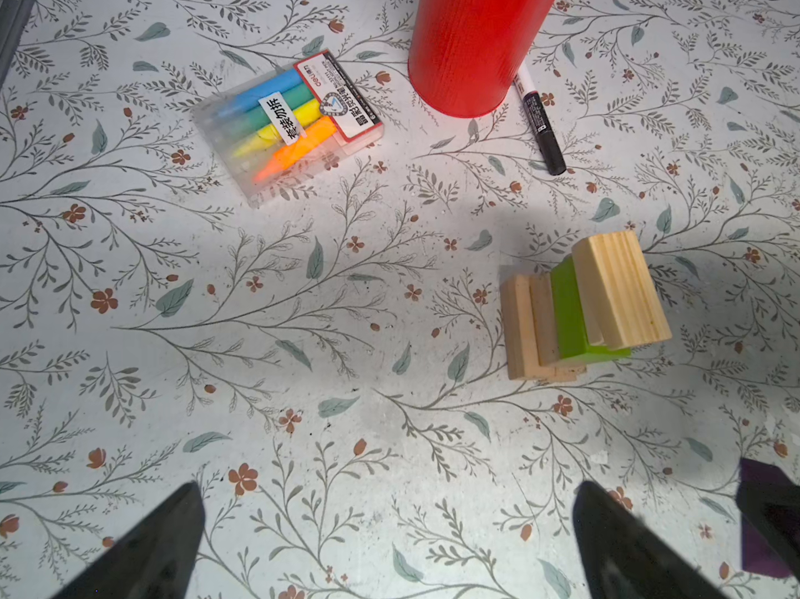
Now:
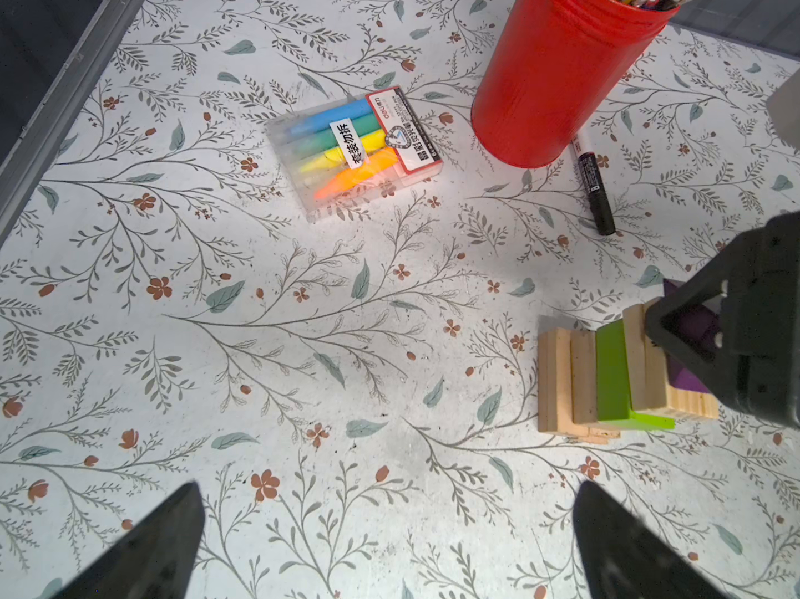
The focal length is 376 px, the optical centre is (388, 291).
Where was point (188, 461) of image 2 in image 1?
[161, 469]
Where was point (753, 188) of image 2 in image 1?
[699, 105]
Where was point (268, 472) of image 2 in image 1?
[244, 466]
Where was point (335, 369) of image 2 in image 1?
[300, 353]
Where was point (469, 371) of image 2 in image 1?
[435, 332]
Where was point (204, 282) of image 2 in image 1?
[151, 287]
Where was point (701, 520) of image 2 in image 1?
[672, 436]
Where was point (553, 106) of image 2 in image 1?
[486, 48]
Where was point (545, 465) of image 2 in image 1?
[519, 411]
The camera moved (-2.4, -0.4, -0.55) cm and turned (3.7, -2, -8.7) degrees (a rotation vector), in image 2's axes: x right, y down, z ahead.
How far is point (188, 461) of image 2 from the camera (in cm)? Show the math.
In image 1: (161, 469)
Lens distortion: small, but non-square pixels can throw off triangulation
Depth by eye ≈ 26.2 cm
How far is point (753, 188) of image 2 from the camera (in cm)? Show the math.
In image 1: (699, 105)
Lens distortion: small, but non-square pixels can throw off triangulation
Depth by eye ≈ 41.5 cm
